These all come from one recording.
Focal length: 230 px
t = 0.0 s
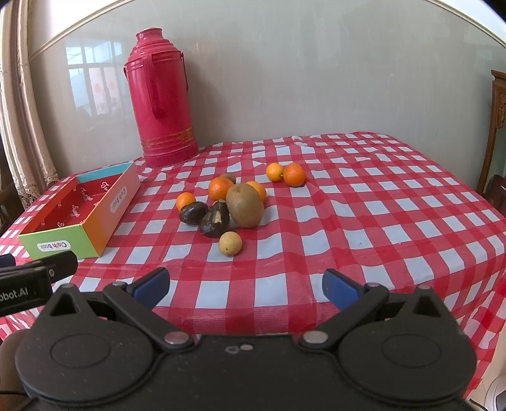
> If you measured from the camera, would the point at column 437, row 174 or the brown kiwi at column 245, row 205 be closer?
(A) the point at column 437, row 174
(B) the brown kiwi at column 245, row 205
B
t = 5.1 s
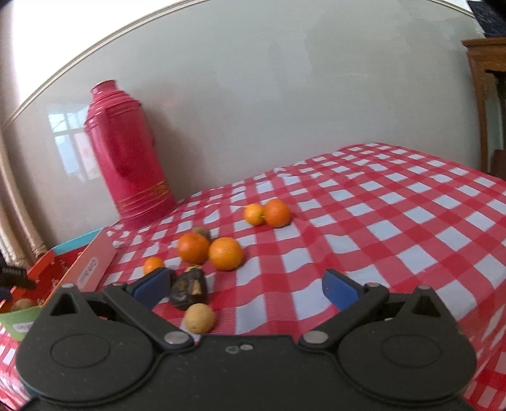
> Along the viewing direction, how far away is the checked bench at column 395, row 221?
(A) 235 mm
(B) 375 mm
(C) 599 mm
A
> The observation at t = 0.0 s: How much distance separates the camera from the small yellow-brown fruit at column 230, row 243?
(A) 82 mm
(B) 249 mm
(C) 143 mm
B
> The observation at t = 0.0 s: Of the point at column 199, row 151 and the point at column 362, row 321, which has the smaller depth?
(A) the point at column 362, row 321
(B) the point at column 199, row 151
A
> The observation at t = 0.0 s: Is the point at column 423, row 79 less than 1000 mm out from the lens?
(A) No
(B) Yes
B
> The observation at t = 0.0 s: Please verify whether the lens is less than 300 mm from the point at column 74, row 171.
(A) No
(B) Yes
A
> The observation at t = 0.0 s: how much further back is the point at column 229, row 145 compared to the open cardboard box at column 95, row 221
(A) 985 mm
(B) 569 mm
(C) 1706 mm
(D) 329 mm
D
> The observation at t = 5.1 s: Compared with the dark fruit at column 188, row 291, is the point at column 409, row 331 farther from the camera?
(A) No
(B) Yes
A
